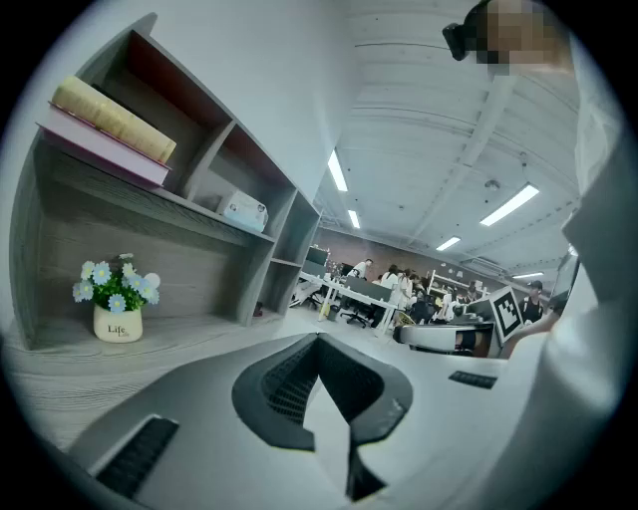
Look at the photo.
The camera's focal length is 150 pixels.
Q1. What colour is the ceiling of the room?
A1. The ceiling is white.

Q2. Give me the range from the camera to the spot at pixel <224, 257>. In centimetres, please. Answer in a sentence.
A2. From the lens, the spot at pixel <224, 257> is about 48.2 cm away.

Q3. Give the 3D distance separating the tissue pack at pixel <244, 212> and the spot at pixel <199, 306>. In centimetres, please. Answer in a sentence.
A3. From the tissue pack at pixel <244, 212> to the spot at pixel <199, 306> it is 36.4 cm.

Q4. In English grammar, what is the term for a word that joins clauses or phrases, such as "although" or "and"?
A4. Such a word is called a conjunction.

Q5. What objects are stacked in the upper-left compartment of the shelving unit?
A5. They are two thick books, one lying on top of the other.

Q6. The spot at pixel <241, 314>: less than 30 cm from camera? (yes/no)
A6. No

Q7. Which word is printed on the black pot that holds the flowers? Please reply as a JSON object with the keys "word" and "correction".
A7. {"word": "Life", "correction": "The pot is cream-coloured, not black."}

